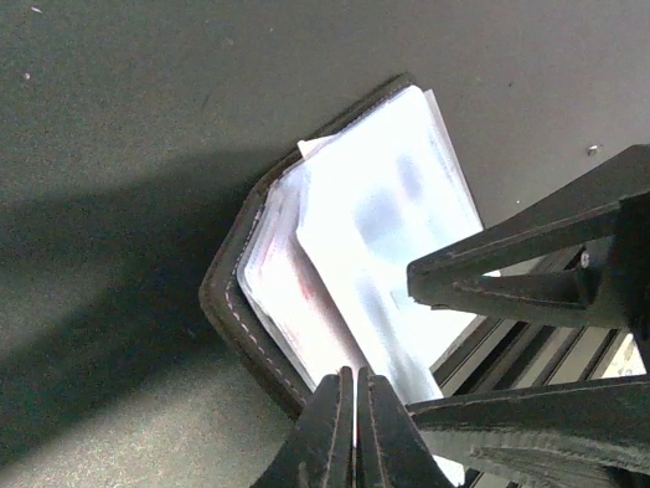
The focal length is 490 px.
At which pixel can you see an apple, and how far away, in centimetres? No apple in view, so I can't say.
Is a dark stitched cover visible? Yes
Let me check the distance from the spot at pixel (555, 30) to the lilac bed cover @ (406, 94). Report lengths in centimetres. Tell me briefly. No lilac bed cover in view, so I can't say.
